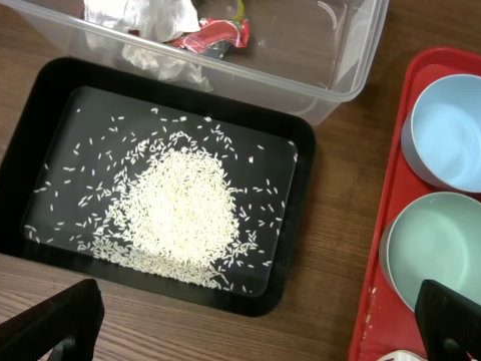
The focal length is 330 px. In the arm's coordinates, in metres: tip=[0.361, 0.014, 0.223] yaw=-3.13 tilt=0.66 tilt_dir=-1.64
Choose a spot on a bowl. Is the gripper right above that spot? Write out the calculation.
Bowl: pixel (445, 242)
Where the gripper would land: (246, 261)
Gap right in the image ≈ 0.207 m
Gap up in the image ≈ 0.020 m
Image right, in the arm's axes = (cos(yaw), sin(yaw)) = (cos(-3.13), sin(-3.13)) = (-1.000, -0.012)
Image up, in the arm's axes = (-sin(yaw), cos(yaw)) = (0.012, -1.000)
Move = gap right * image right + gap up * image up = 0.207 * (-1.000, -0.012) + 0.020 * (0.012, -1.000) = (-0.207, -0.022) m
Target = tip + move = (0.361, 0.014) + (-0.207, -0.022) = (0.154, -0.008) m
Distance to move = sqrt((-0.207)^2 + (-0.022)^2) = 0.208 m
Lined up (within 0.02 m)? 0.208 >= 0.02, so no
